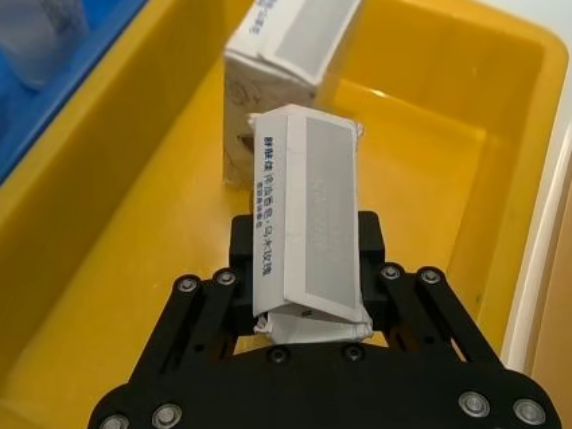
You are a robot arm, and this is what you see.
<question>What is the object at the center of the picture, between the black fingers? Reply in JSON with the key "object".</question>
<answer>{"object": "small white box"}</answer>
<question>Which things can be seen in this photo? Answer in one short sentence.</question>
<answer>There are two small white boxes, a yellow bin, part of a blue container with a translucent item in it, and a black gripper.</answer>
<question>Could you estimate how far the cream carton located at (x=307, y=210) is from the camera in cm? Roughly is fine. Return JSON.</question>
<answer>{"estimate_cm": 15}</answer>
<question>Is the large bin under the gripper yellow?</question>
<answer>Yes, the bin under the gripper is yellow.</answer>
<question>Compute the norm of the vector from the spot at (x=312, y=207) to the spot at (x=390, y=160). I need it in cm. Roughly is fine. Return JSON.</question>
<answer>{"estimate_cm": 13}</answer>
